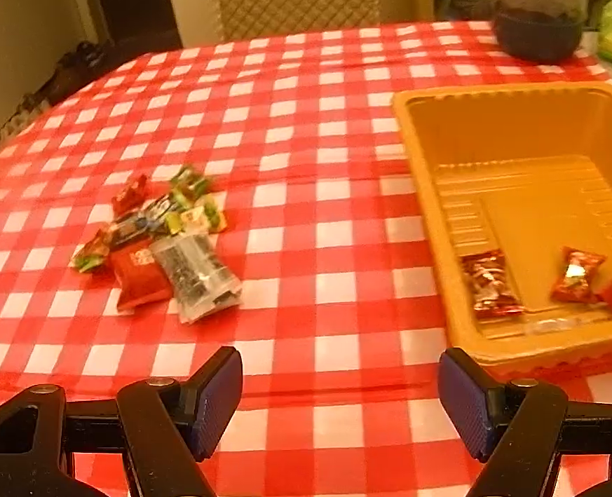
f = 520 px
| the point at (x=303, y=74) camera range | 61 centimetres |
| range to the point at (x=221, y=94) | 62 centimetres |
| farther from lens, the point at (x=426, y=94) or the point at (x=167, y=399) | The point at (x=426, y=94) |
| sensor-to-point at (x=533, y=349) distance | 23 centimetres |
